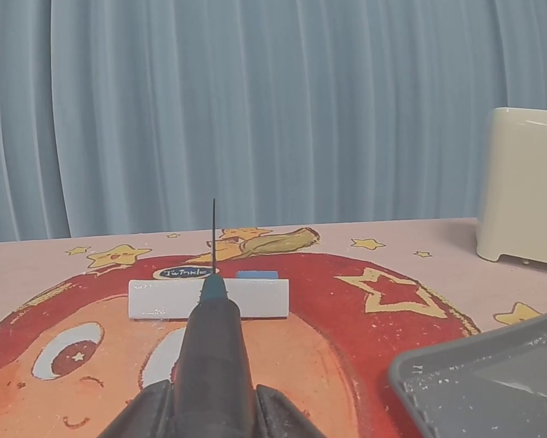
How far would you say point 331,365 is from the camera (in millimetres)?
149

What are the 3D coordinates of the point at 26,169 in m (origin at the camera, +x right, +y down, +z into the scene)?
(-0.864, -0.196, 0.782)

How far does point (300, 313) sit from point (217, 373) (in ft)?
0.44

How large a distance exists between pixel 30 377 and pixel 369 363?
196 millimetres

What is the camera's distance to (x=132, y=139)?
830mm

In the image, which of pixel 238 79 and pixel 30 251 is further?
pixel 238 79

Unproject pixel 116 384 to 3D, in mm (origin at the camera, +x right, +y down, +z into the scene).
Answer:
(-80, 88, 122)

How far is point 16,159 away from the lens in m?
0.77

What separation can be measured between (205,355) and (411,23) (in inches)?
44.26

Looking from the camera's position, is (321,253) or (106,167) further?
(106,167)

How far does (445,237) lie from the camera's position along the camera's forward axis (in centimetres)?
36.5

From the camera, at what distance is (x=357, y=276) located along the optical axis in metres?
0.26

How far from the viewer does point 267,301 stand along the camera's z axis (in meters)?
0.19

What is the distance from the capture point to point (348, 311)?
0.665 ft

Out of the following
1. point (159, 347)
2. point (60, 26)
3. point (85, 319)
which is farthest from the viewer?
point (60, 26)

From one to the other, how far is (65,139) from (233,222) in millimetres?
618

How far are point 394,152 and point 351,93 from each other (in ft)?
0.77

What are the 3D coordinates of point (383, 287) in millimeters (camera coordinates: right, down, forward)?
(94, 56, 238)

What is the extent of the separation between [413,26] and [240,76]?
0.60 metres

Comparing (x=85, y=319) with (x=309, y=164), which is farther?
(x=309, y=164)

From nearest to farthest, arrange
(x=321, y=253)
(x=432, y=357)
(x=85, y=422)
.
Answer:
(x=85, y=422) → (x=432, y=357) → (x=321, y=253)

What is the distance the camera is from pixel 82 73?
75.1cm

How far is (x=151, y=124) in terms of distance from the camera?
85.5cm
